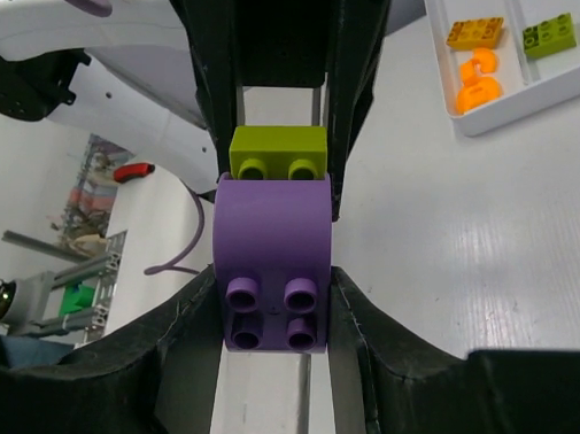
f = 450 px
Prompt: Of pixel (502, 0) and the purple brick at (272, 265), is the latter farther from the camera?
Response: Nope.

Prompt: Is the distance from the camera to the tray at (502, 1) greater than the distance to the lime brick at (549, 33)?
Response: Yep.

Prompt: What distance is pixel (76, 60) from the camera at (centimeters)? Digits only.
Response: 43.1

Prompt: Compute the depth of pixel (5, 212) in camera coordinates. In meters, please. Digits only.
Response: 2.187

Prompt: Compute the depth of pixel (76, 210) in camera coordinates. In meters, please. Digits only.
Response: 2.114

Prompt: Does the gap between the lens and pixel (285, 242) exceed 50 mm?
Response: Yep.

